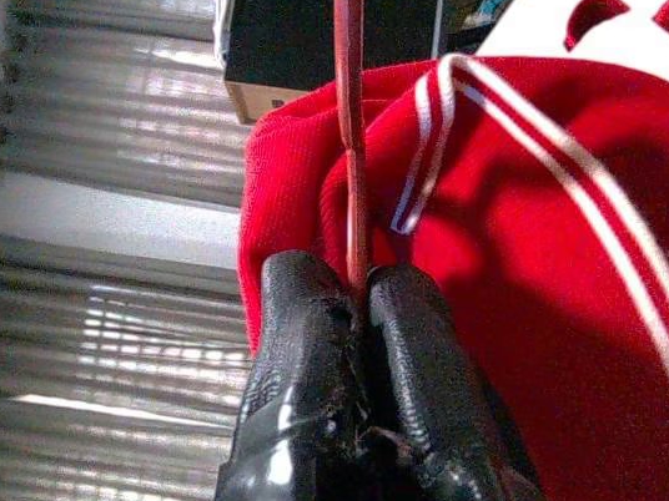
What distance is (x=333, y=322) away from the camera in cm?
6.9

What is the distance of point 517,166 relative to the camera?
0.117 metres

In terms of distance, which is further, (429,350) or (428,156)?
(428,156)

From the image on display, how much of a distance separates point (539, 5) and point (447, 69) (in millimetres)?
355

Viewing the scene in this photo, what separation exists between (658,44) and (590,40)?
33mm

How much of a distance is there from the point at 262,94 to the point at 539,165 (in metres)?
0.786

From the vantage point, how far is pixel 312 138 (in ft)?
0.376

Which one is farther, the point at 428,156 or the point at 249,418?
the point at 428,156

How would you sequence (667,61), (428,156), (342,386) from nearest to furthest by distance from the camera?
(342,386), (428,156), (667,61)

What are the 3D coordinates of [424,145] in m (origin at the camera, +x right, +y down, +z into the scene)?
(0.021, -0.024, 0.115)

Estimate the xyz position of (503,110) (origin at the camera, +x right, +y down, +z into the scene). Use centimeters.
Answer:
(3.9, -3.2, 11.6)

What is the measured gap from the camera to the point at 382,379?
6.7 cm

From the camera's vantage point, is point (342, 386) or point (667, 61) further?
point (667, 61)

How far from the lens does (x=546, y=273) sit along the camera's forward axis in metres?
0.116

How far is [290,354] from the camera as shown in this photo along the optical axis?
6.3cm

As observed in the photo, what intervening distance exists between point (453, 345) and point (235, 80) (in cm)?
81.0

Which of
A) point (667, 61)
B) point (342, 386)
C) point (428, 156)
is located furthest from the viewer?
point (667, 61)

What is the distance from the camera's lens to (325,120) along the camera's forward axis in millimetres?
116

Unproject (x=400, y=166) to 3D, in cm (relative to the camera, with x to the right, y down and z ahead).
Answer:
(1.5, -2.0, 11.7)

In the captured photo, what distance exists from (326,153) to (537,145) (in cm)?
4.8

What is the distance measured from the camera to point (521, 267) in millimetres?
114

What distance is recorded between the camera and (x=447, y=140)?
117 mm
